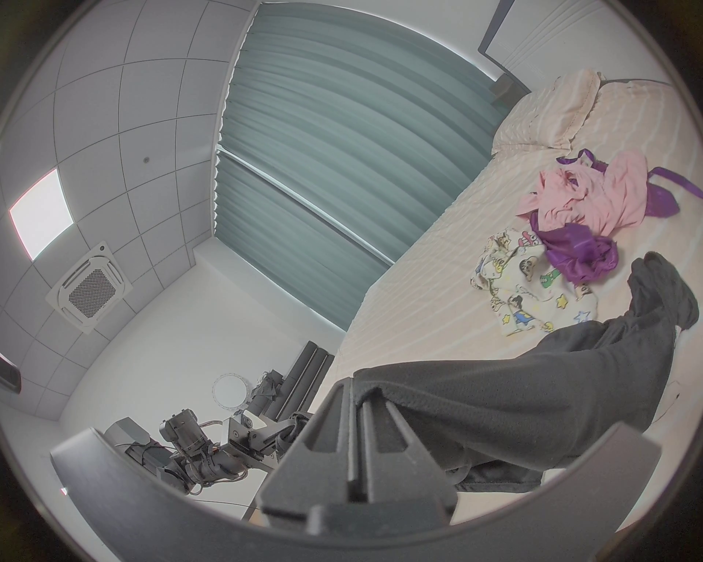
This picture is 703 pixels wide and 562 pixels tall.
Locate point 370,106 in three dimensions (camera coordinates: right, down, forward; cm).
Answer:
(14.6, -133.7, 112.9)

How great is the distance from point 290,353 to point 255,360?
528 millimetres

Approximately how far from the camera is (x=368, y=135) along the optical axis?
128.1 centimetres

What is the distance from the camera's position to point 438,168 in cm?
126.0

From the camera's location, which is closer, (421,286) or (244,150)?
(421,286)

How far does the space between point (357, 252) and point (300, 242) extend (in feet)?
2.420

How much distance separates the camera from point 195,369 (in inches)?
77.93

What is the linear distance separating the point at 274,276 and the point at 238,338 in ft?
3.579

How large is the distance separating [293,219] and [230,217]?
1.184 meters

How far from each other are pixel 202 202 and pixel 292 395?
115.07 inches

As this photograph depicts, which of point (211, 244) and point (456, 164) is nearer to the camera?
point (456, 164)

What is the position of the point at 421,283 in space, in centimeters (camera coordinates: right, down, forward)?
(32.2, 1.2, 83.4)

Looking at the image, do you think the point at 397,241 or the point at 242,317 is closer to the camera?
the point at 397,241

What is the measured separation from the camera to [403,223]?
1.646 metres

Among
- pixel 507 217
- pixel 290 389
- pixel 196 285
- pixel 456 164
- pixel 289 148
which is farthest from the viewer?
pixel 196 285

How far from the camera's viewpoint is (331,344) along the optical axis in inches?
112.05

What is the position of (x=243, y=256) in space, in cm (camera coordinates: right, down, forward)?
(-175.0, -40.5, 282.3)

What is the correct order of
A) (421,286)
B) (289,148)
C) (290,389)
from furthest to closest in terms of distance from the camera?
(290,389)
(289,148)
(421,286)

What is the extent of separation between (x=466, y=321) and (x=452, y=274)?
0.248m

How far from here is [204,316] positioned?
239.6cm

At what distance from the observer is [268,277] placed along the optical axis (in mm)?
2891

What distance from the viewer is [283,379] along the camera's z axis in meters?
2.418

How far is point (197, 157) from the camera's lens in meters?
1.603
